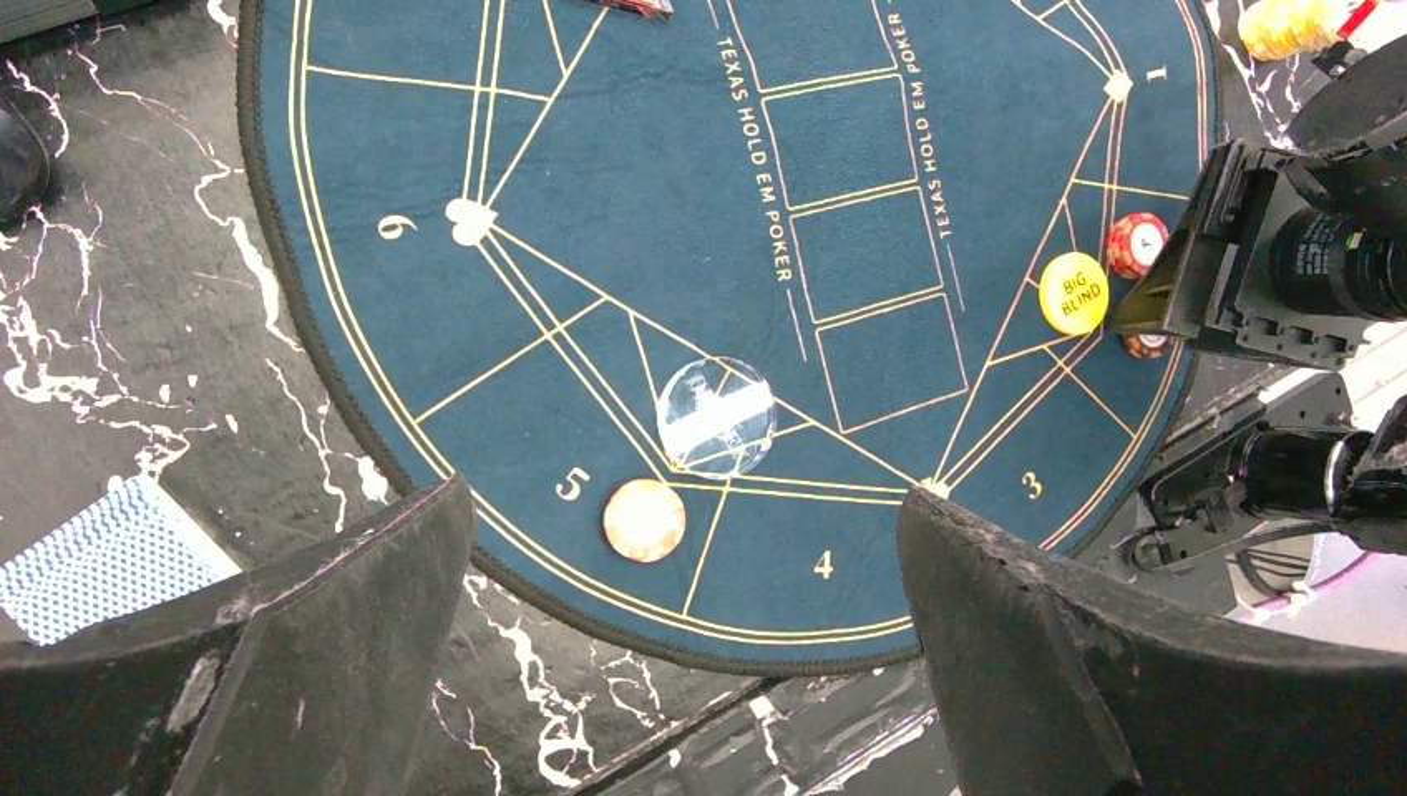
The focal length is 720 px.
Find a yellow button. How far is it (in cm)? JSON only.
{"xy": [1072, 281], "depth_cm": 44.2}
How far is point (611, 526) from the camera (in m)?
0.35
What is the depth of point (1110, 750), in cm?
7.3
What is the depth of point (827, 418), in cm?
39.7
